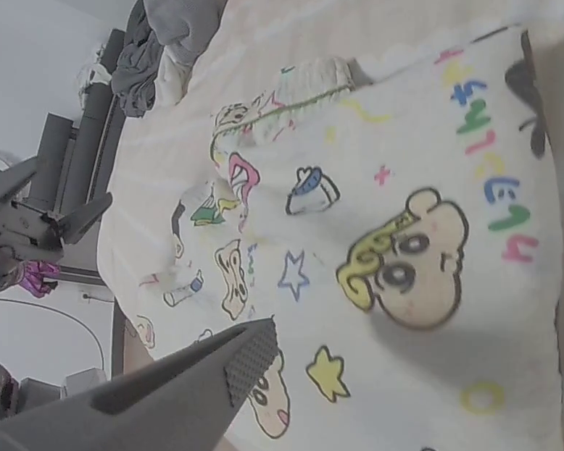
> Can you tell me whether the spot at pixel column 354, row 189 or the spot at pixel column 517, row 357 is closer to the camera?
the spot at pixel column 517, row 357
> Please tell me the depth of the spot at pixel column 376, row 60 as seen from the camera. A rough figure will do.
203 millimetres
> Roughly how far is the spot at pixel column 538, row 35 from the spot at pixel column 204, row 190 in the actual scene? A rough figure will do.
287 millimetres
